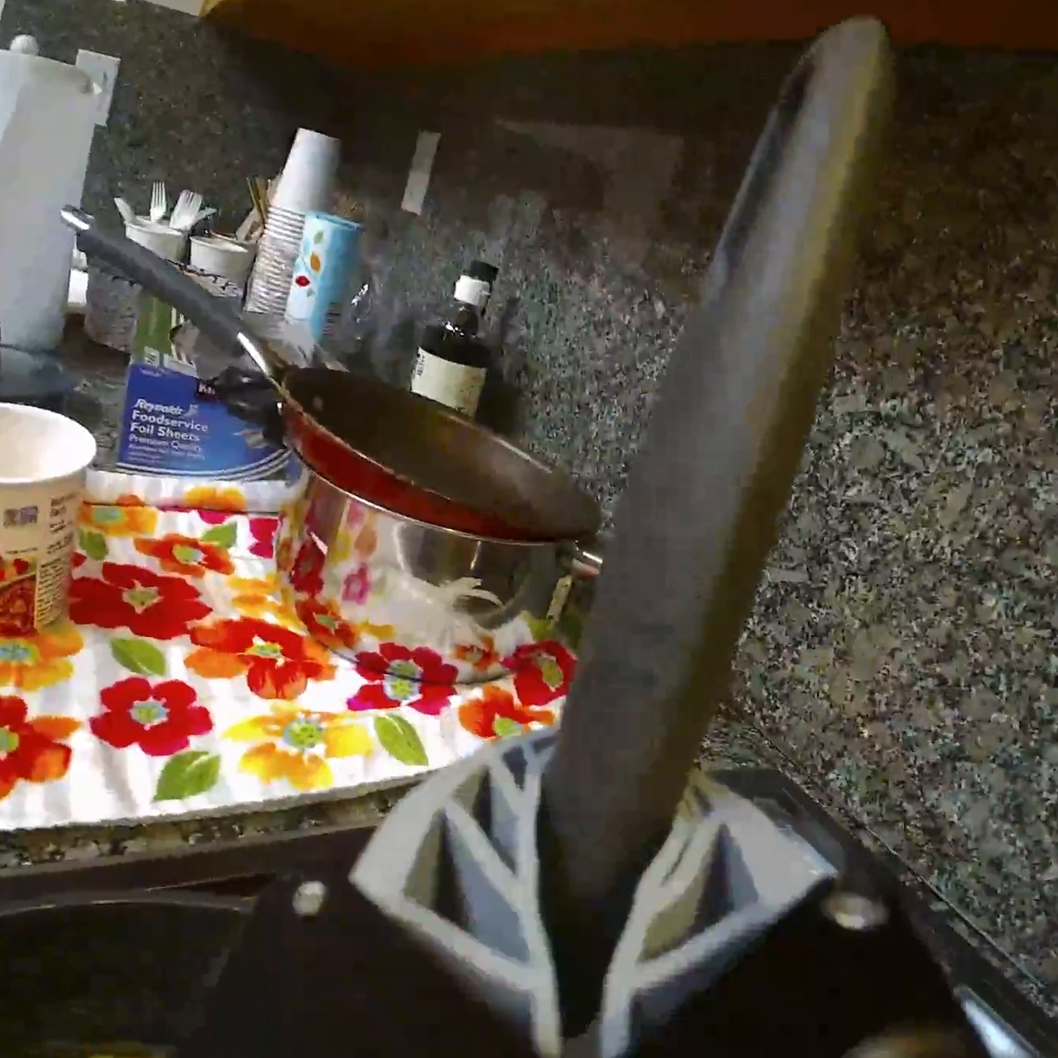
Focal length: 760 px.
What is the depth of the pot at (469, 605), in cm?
45.4
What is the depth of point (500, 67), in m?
0.881
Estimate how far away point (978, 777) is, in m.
0.399
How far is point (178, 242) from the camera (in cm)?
113.0
